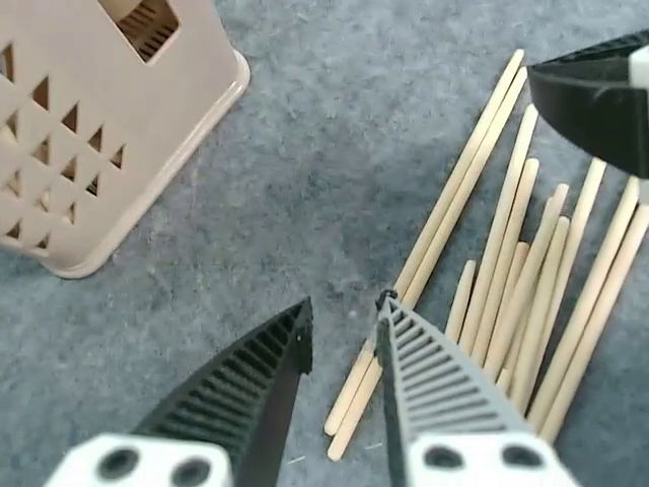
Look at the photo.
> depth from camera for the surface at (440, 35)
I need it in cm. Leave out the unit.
23.5
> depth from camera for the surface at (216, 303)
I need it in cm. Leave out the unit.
20.6
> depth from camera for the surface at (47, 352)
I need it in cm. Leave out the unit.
21.0
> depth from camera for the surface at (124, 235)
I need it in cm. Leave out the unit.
22.2
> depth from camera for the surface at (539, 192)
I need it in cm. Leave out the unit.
20.2
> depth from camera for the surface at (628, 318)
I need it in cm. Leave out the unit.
18.2
